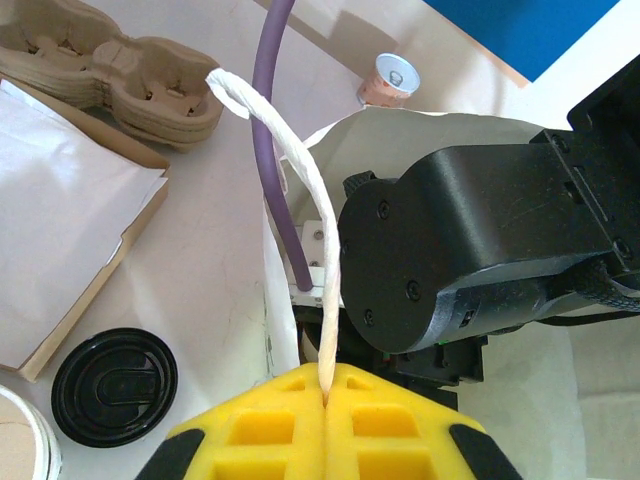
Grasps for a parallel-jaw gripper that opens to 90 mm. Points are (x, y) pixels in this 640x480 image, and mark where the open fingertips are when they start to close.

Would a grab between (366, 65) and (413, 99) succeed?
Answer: Yes

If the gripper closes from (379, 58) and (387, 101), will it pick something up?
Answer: Yes

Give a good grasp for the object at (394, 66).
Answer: [[367, 62], [413, 100]]

